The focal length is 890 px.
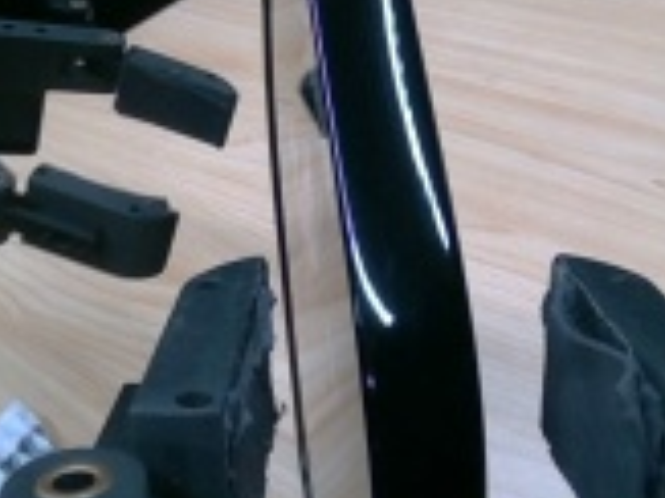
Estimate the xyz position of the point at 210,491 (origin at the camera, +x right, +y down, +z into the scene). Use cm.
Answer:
(-1.0, 2.0, 7.1)

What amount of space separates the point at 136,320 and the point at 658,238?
0.783 ft

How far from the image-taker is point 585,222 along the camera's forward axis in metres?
0.401

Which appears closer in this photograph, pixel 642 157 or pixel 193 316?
pixel 193 316

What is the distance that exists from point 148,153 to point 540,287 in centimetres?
26.0

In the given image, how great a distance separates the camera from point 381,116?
0.268ft

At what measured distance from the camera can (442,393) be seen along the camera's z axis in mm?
77

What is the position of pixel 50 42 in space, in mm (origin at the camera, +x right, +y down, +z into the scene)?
(-87, -63, 274)

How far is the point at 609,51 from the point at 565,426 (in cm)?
45.6

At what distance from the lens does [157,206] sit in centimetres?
26.7

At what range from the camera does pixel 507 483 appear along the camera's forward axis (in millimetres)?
306

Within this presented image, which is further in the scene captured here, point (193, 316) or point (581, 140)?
point (581, 140)

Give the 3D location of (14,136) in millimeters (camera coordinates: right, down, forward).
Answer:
(-105, -37, 293)

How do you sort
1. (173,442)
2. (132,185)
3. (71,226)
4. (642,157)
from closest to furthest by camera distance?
(173,442) < (71,226) < (642,157) < (132,185)

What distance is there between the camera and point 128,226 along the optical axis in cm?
26.2

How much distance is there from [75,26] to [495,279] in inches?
7.94

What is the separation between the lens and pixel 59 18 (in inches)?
11.27

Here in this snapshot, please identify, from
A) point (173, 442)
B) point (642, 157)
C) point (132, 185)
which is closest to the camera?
point (173, 442)

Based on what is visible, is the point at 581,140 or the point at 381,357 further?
the point at 581,140

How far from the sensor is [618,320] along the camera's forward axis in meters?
0.086

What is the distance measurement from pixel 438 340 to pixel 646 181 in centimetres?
36.5

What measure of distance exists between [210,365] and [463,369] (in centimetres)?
2.2

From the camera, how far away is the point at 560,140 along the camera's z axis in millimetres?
452
